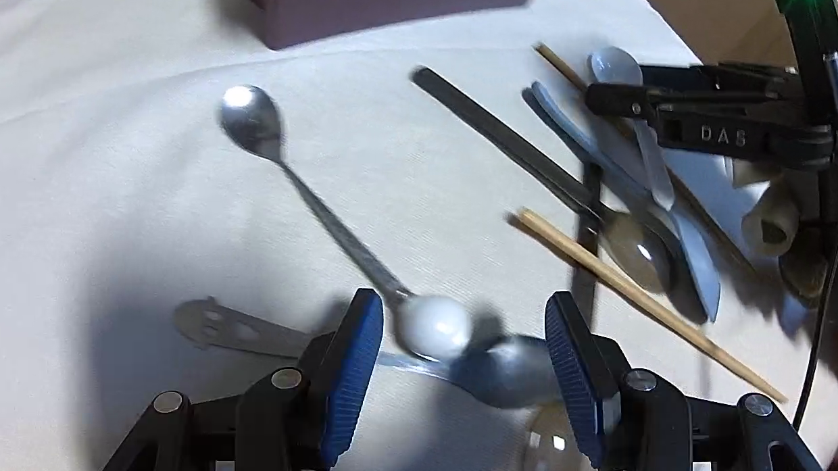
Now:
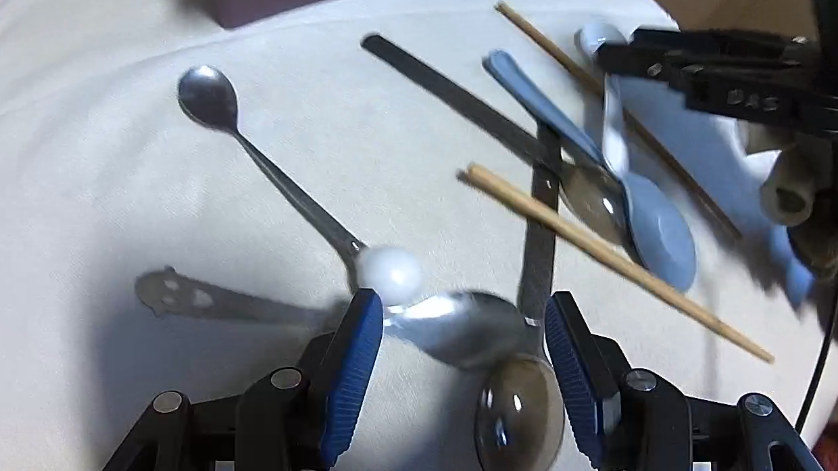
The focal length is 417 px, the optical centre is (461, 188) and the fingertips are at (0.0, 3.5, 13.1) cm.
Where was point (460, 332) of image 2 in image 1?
[507, 377]
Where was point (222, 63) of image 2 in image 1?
[268, 85]
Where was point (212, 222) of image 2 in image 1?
[254, 251]
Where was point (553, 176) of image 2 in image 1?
[596, 221]
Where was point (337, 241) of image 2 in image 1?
[383, 285]
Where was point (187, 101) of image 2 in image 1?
[231, 123]
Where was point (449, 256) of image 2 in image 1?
[495, 301]
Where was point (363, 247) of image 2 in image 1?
[411, 295]
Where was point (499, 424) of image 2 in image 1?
[540, 465]
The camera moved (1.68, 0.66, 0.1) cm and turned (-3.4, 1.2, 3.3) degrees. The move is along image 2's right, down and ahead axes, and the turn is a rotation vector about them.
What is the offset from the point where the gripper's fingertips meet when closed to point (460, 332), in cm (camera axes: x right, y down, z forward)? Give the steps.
Match in image 1: (507, 377)
Lens distortion: too large to triangulate
Estimated depth ~ 14.0 cm
Right of the camera ~ 0.0 cm
Down from the camera ~ 5.1 cm
From the fingertips = (right, down, depth) - fingertips = (0.0, 5.1, 14.0) - (0.0, 3.5, 13.1) = (0.0, 1.6, 0.9) cm
Between the fingers? maybe
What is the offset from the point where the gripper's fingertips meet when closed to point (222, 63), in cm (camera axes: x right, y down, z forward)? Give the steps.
Match in image 1: (268, 85)
Lens distortion: too large to triangulate
Estimated depth ~ 16.4 cm
Right of the camera ~ -11.1 cm
Down from the camera ~ -5.8 cm
From the fingertips = (right, down, depth) - fingertips = (-11.1, -5.8, 16.4) - (0.0, 3.5, 13.1) = (-11.1, -9.3, 3.3) cm
Between the fingers? no
